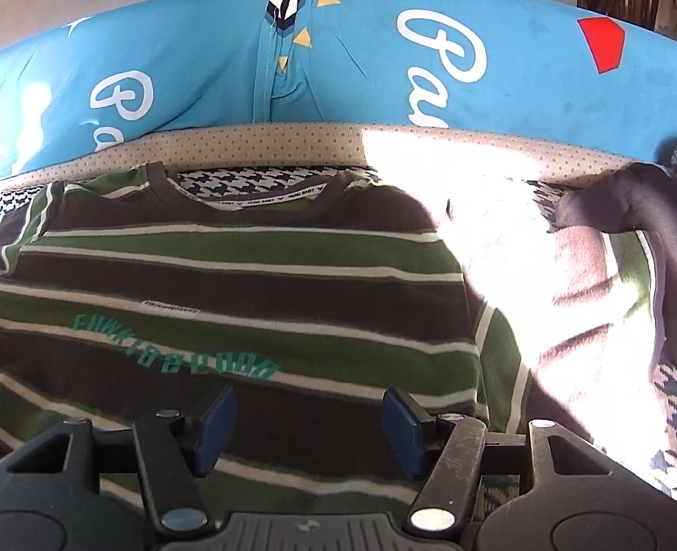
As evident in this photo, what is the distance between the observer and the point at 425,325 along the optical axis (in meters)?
0.229

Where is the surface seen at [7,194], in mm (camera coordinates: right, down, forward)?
(-399, -106, 393)

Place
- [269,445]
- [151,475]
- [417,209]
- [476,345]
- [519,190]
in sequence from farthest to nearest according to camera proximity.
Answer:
1. [519,190]
2. [417,209]
3. [476,345]
4. [269,445]
5. [151,475]

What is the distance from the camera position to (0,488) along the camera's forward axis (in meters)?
0.048

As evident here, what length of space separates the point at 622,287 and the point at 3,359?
401mm

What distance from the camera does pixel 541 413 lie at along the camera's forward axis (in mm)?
192

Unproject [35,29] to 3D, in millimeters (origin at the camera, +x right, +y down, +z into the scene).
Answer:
(-741, -639, 724)

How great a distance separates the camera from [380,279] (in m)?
0.253

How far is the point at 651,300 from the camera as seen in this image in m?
0.210

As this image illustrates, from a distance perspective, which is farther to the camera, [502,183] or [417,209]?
[502,183]

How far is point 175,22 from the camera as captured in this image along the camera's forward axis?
1.135 ft

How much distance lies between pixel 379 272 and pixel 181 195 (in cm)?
16.8

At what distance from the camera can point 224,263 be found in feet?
0.883

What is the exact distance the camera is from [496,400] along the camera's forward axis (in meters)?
0.200

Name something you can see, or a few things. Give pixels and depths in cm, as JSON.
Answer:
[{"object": "neckline", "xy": [248, 196], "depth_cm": 32.7}]

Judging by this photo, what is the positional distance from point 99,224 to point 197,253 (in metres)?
0.104

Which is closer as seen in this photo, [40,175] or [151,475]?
[151,475]

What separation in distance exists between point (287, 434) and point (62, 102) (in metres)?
0.431
